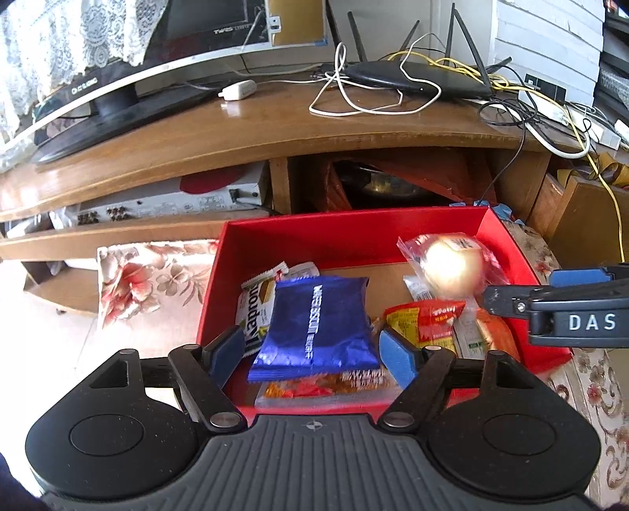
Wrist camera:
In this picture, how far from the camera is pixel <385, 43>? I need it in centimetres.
49.4 cm

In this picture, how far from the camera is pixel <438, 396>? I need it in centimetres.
7.1 cm

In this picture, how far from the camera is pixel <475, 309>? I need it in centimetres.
24.0 cm

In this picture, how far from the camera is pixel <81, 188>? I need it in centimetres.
25.8 cm

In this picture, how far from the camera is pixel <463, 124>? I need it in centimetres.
29.2 cm

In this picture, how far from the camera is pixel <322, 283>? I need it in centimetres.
22.9 cm

